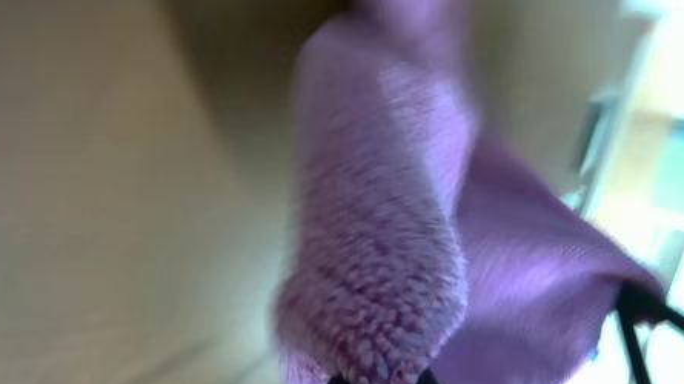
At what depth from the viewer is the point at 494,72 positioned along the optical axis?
49.1 cm

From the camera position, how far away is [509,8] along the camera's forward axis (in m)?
0.473

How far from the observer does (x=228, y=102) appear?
9.90 inches

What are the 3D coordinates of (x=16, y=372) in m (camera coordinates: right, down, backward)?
(-0.132, 0.073, -0.212)

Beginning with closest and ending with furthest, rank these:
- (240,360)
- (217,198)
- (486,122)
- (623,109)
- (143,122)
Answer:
(143,122) → (217,198) → (240,360) → (486,122) → (623,109)

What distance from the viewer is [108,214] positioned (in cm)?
22.1

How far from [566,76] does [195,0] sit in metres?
0.618

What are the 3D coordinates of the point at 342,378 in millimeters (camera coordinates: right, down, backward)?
(0, 28, -76)

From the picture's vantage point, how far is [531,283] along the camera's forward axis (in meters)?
0.230

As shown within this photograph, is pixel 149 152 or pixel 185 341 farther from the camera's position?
pixel 185 341

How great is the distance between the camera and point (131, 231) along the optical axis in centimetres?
23.2

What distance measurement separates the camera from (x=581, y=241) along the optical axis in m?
0.232

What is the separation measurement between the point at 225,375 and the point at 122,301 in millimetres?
101

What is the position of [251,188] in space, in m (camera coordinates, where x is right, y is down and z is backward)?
(-0.050, -0.002, -0.282)

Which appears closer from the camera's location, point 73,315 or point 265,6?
point 73,315

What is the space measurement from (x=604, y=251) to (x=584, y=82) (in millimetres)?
665

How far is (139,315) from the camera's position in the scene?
0.819 ft

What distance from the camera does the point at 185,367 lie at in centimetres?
28.5

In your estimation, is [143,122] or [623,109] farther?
[623,109]

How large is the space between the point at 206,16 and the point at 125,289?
5.15 inches

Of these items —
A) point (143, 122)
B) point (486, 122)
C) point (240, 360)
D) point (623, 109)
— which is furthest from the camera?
point (623, 109)

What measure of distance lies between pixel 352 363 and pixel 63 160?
6.57 inches

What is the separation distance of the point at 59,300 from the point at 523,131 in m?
0.550
